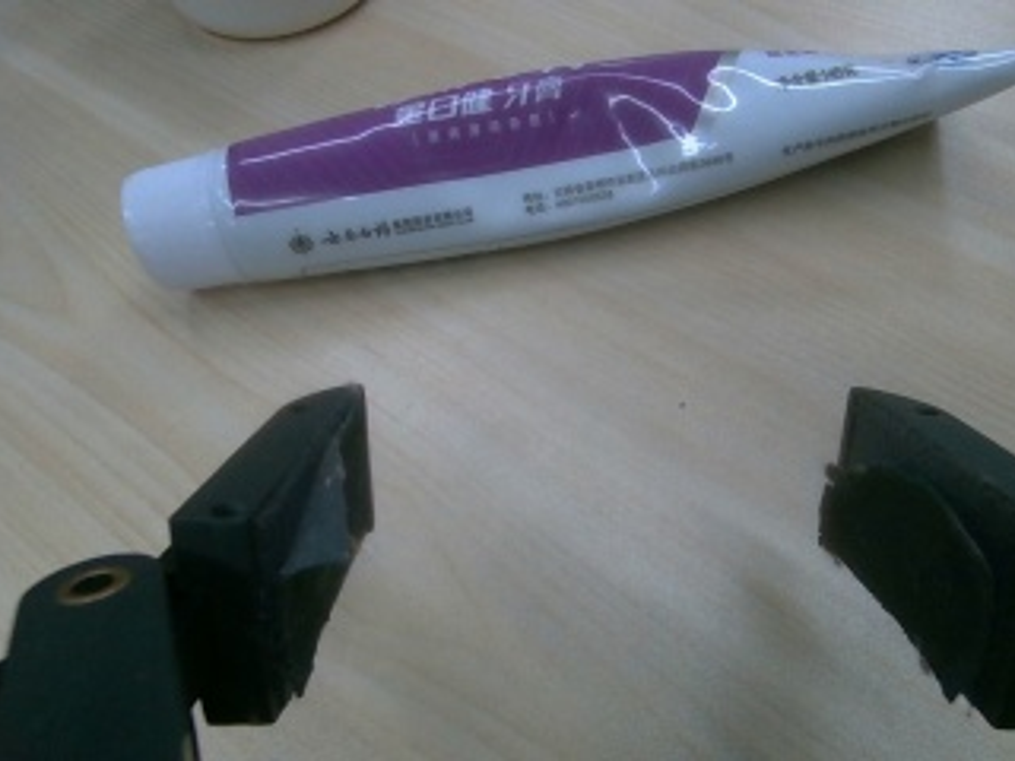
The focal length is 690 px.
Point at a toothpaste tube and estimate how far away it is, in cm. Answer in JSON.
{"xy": [550, 144], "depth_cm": 14.7}
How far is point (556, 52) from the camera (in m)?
0.201
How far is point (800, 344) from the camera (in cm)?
14.5
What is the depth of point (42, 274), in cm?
17.1
